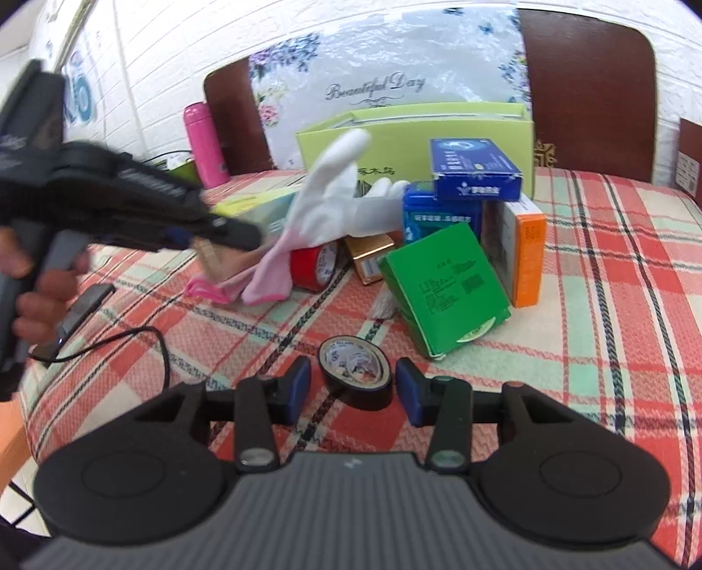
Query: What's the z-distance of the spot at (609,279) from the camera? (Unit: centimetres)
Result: The spot at (609,279) sits about 19.5 centimetres away.
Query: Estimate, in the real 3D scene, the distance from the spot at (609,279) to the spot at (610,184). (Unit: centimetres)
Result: About 21.2 centimetres apart.
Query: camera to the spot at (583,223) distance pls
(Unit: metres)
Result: Its depth is about 0.260 metres.
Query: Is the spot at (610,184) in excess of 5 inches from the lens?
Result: Yes
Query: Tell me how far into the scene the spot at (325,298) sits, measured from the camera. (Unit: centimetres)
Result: Looks like 24.1 centimetres.
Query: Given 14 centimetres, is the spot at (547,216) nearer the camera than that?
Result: No
